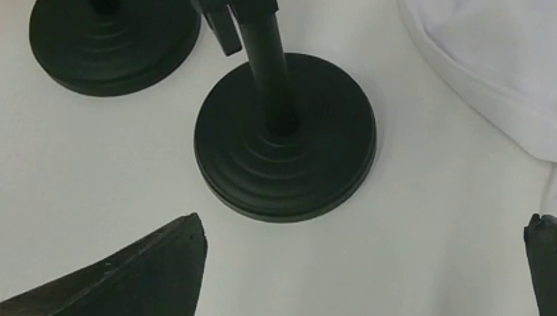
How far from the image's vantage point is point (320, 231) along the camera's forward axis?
1.097ft

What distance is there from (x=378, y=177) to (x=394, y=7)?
13.2 cm

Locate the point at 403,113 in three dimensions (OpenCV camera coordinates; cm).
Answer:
(8.1, -2.8, 36.0)

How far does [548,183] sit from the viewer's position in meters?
0.33

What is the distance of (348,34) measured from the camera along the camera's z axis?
392 mm

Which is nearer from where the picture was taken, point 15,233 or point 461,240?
point 461,240

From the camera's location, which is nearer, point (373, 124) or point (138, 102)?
point (373, 124)

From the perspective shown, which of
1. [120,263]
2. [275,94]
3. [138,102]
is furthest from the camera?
[138,102]

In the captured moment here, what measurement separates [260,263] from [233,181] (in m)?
0.05

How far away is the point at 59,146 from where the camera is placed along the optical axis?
38.1 centimetres

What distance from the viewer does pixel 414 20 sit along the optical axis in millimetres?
374

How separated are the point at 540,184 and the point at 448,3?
136 mm

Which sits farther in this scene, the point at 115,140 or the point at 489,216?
the point at 115,140

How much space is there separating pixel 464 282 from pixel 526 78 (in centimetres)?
13.1

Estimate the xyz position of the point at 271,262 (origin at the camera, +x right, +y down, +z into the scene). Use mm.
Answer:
(-3, 60, 330)

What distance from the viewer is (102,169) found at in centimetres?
37.1

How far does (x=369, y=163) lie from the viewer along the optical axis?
0.34 metres

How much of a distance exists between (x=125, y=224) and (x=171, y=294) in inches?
9.22

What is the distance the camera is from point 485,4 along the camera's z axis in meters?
0.34

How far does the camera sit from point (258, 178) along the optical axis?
33.9 centimetres

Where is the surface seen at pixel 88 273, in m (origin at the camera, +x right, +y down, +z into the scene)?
(-0.033, 0.021, 0.109)

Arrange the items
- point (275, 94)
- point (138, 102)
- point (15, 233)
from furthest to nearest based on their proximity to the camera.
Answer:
point (138, 102)
point (15, 233)
point (275, 94)

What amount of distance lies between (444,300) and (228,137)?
15.9 centimetres
